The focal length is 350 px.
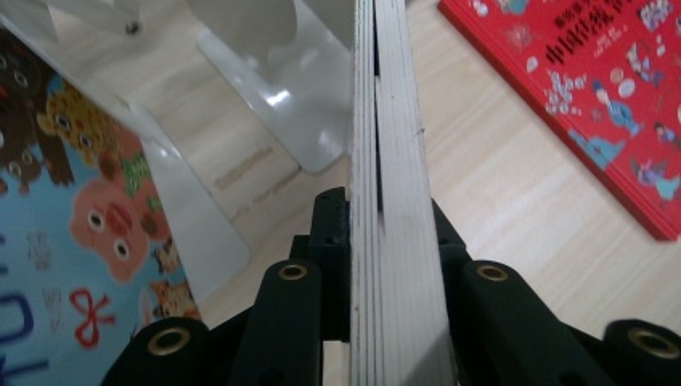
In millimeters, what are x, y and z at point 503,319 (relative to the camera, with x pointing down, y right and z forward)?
(22, 28, 59)

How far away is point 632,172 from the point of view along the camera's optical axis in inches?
9.96

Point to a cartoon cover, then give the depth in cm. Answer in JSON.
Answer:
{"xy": [55, 234], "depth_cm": 13.5}

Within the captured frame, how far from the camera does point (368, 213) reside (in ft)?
0.248

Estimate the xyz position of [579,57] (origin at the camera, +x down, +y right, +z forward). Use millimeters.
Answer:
(-106, 185, 269)

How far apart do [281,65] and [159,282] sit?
0.543 ft

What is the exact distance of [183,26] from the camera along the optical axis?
0.834ft

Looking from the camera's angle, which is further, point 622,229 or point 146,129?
point 622,229

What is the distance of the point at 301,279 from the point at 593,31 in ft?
1.069

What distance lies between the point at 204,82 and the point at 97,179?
0.106 m

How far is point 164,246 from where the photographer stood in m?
0.208

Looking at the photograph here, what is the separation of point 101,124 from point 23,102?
0.049 meters

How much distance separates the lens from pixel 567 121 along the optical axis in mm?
257

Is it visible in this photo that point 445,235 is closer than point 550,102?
Yes

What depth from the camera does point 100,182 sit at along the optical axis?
17.4 centimetres

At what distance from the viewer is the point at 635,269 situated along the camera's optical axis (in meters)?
0.251

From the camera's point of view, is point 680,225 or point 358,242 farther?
point 680,225

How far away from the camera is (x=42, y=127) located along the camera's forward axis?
15.1 cm
